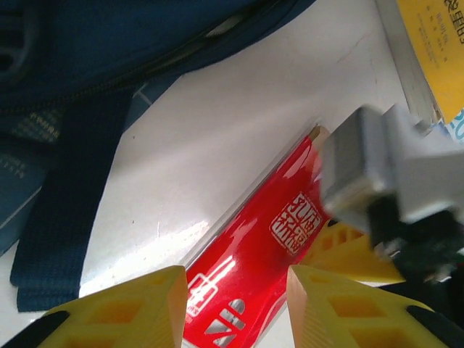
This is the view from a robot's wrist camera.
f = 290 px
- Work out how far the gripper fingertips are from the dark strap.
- Looks like 3.3 inches.
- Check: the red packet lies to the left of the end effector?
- no
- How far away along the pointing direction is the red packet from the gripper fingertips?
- Looks like 2.9 inches.
